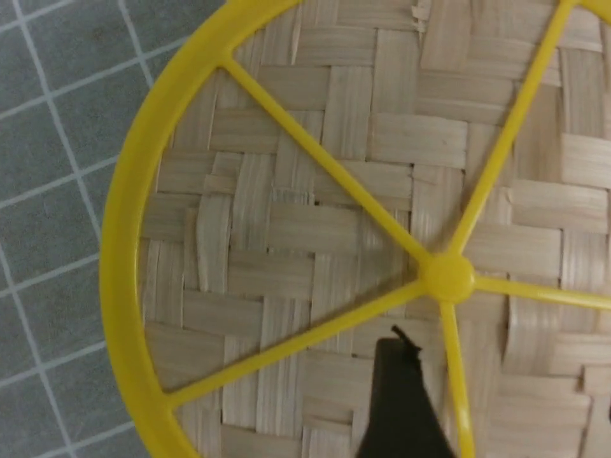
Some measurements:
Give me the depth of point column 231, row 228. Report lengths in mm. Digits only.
182
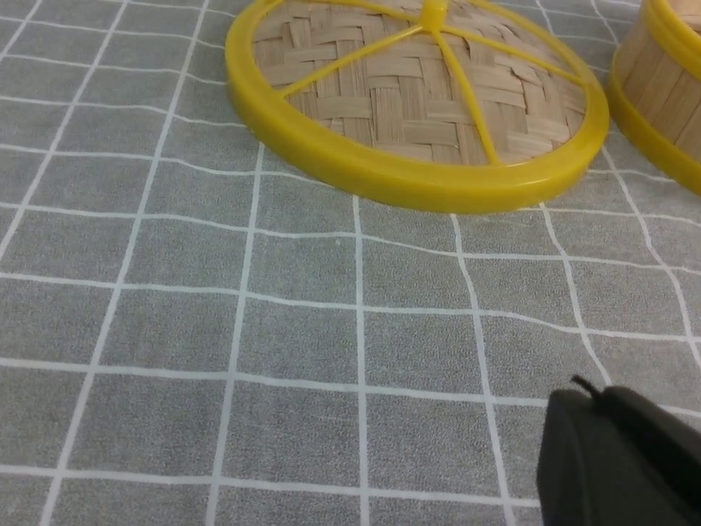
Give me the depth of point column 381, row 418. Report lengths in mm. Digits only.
233
